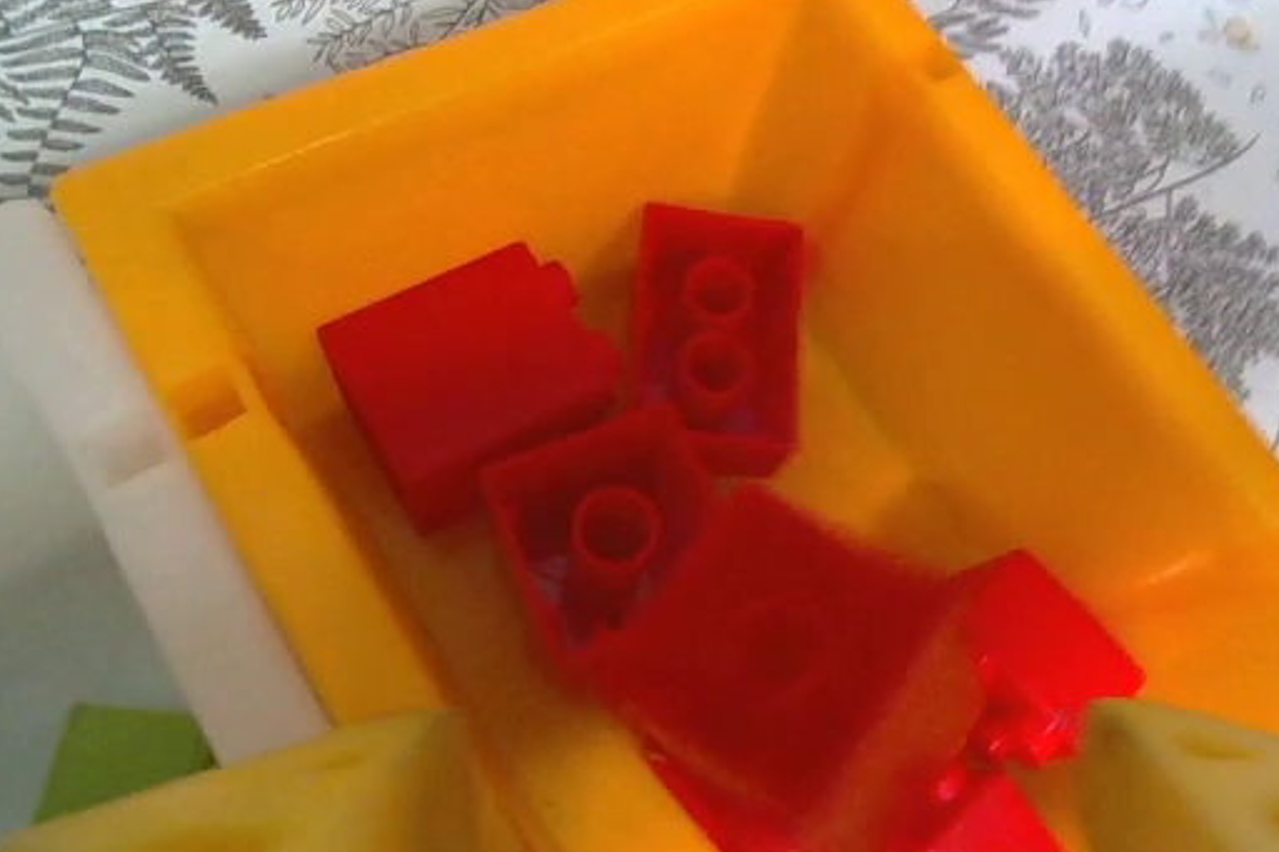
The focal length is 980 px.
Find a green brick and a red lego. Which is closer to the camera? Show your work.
Green brick: at (116, 750), depth ≈ 13.3 cm
Red lego: at (473, 366), depth ≈ 16.0 cm
Depths: 13.3 < 16.0
Closer to the camera: green brick
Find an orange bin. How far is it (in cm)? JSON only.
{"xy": [1005, 396], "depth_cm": 16.7}
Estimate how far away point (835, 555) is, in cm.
13.3
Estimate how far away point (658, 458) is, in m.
0.155
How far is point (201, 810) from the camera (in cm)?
7.1
